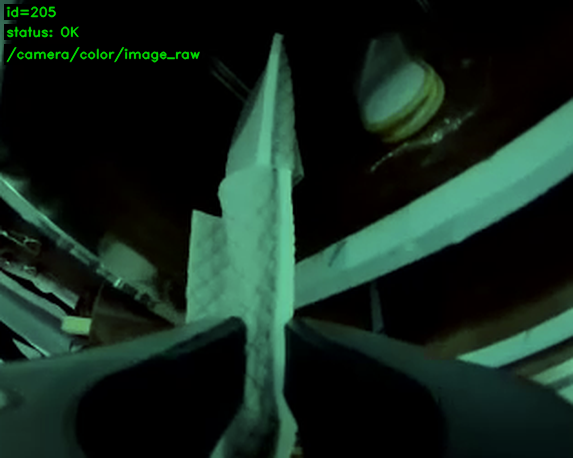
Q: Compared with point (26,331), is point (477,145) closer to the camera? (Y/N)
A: Y.
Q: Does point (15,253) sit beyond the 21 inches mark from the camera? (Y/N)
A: N.
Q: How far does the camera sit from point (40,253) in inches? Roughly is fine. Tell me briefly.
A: Around 10 inches.
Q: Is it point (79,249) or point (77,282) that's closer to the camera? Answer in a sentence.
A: Point (79,249) is nearer.
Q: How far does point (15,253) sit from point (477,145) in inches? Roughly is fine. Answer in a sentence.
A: It's about 19 inches.
